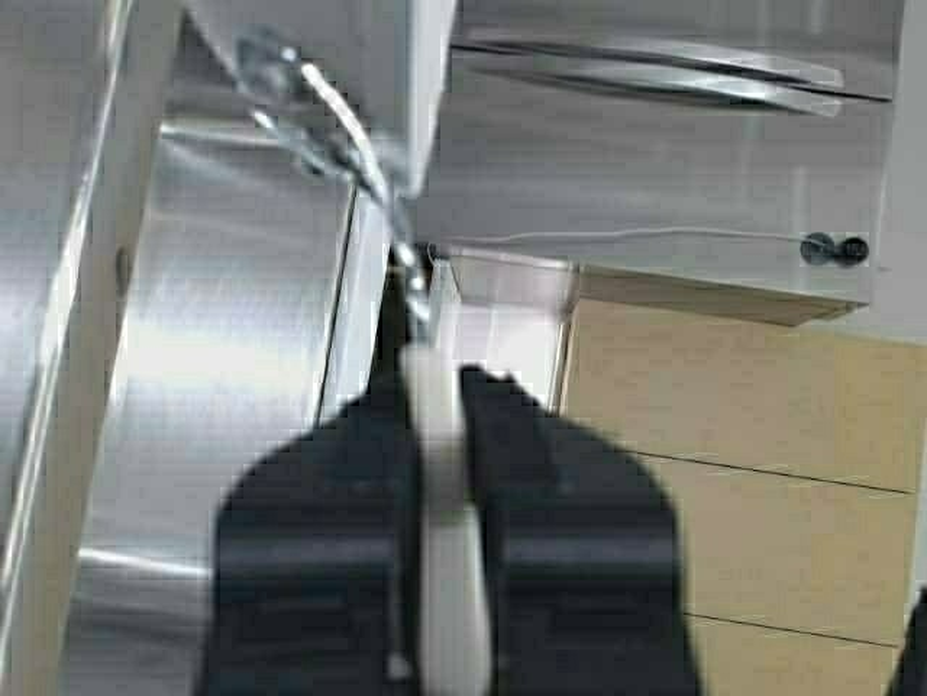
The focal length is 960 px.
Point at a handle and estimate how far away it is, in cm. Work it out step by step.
Pixel: (574, 73)
Opposite edges: (468, 62), (840, 100)
Size in pixels = √((840 - 468)² + (100 - 62)²) = 374 px
Real size ≈ 73.1 cm
Depth = focal length × real size / size in pixels = 960 × 73.1 / 374 = 187.6 cm
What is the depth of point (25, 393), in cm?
32.1
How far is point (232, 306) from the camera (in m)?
0.740
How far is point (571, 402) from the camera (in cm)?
223.5
